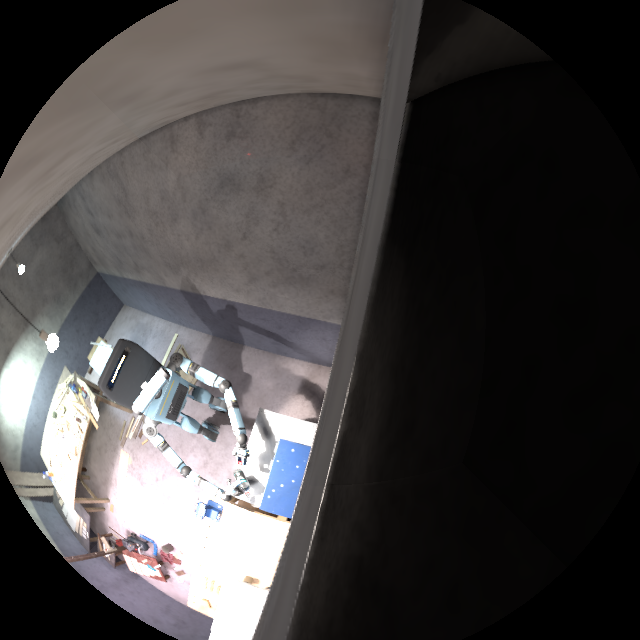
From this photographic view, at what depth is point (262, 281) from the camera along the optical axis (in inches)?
61.27

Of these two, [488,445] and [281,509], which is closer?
[488,445]

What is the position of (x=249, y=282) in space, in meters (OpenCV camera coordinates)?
(-0.563, -0.299, 1.601)

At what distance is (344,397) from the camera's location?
0.02m

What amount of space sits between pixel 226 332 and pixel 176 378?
137.4cm

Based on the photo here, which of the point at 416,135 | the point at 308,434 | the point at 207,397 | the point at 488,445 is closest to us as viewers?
the point at 488,445

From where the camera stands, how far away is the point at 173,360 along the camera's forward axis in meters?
1.25

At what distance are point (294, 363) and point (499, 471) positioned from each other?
264.2 centimetres

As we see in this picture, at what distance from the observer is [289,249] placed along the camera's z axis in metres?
1.25

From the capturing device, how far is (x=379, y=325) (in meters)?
0.55

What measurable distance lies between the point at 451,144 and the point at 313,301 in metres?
1.47

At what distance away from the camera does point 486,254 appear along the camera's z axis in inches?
4.79

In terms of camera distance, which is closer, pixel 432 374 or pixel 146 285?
pixel 432 374

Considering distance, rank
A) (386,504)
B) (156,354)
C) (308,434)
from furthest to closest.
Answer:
(156,354)
(308,434)
(386,504)

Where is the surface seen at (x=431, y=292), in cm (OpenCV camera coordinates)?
(13.6, -3.4, 23.2)

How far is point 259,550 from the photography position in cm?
81.0

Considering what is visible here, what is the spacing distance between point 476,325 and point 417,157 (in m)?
0.44

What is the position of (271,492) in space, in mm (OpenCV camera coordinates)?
(-228, 812, 741)

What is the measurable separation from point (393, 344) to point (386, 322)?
110 millimetres

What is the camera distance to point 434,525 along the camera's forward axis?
0.08 m

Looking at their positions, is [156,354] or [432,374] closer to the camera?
[432,374]

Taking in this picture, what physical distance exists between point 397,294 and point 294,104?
2.929 ft

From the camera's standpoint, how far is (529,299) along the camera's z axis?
75 millimetres
